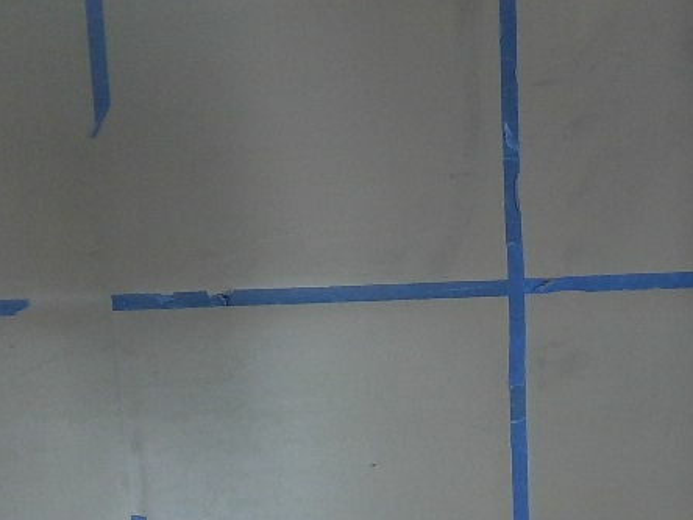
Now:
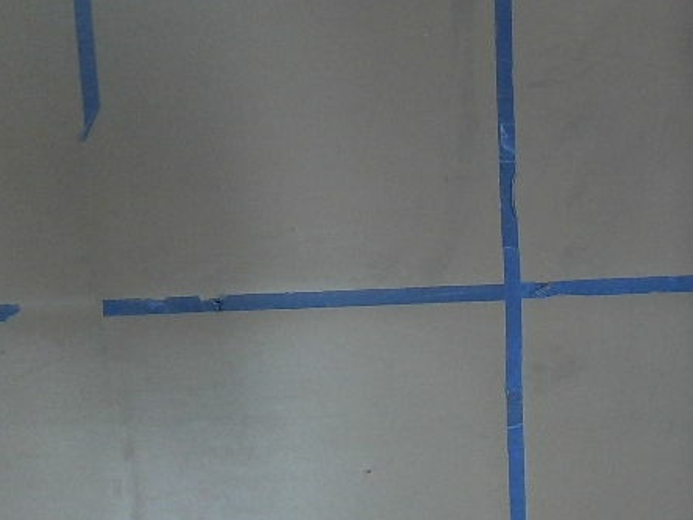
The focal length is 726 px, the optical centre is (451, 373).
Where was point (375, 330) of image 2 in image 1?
[380, 325]
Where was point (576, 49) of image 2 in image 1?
[579, 48]
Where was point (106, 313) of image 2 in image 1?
[115, 307]
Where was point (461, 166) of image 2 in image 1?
[465, 163]
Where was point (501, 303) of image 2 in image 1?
[505, 299]
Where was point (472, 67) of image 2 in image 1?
[476, 66]
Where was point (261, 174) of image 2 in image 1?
[268, 170]
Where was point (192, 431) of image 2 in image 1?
[199, 425]
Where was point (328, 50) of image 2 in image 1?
[335, 49]
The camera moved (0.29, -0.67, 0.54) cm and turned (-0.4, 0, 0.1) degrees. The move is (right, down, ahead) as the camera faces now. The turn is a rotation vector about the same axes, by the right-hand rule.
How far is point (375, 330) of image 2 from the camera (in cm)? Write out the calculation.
In image 1: (380, 325)
Lens distortion: small
With the camera's turn undone = (380, 325) rotated by (0.4, 0, -0.1) degrees = (380, 320)
Shift in y = 320 - 330 = -10 px
Pixels from centre = 320 - 373 = -53 px
Depth = (focal length × move down - pixels from centre × move ahead) / shift = (726 × (-0.67) - (-53) × 0.54) / (-10) = (-486.42 - (-28.62)) / (-10) = -457.8 / (-10) = 45.8 cm
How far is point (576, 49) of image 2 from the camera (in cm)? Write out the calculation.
In image 1: (579, 48)
Lens distortion: small
With the camera's turn undone = (579, 48) rotated by (0.4, 0, -0.1) degrees = (579, 42)
Shift in y = 42 - 49 = -7 px, too small to triangulate
Estimated depth ≈ 42.4 cm
